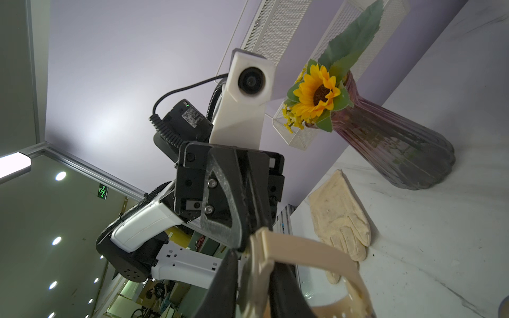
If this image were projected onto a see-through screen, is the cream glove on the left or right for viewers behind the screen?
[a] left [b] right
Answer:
a
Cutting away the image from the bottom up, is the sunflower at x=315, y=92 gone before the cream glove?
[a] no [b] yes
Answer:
a
